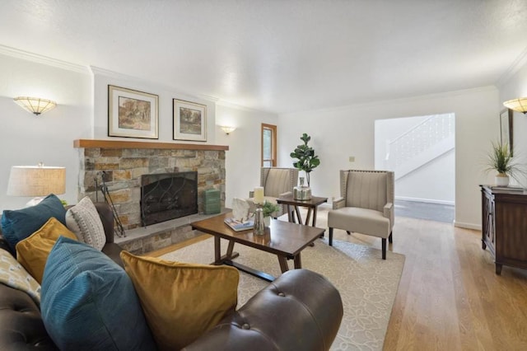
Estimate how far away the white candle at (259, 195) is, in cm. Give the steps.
Endpoints: (259, 186), (258, 203)
Physical size: about 16.9 cm
Size in pixels = sqrt((259 - 258)^2 + (203 - 186)^2) = 17 px
Focal length: about 240 px
Depth = focal length * physical size / size in pixels = 240 * 16.9 / 17 = 238.6 cm
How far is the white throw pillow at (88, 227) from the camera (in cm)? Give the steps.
Endpoints: (72, 206), (102, 250)
Physical size: about 37.6 cm
Size in pixels = sqrt((102 - 72)^2 + (250 - 206)^2) = 53 px
Depth = focal length * physical size / size in pixels = 240 * 37.6 / 53 = 170.3 cm
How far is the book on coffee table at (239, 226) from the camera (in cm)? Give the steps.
Endpoints: (224, 222), (254, 224)
Physical size: about 29.3 cm
Size in pixels = sqrt((254 - 224)^2 + (224 - 222)^2) = 30 px
Depth = focal length * physical size / size in pixels = 240 * 29.3 / 30 = 234.4 cm
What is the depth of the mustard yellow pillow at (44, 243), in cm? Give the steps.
Endpoints: (63, 224), (25, 269)
Physical size: about 25.3 cm
Size in pixels = sqrt((63 - 25)^2 + (269 - 224)^2) = 59 px
Depth = focal length * physical size / size in pixels = 240 * 25.3 / 59 = 102.9 cm
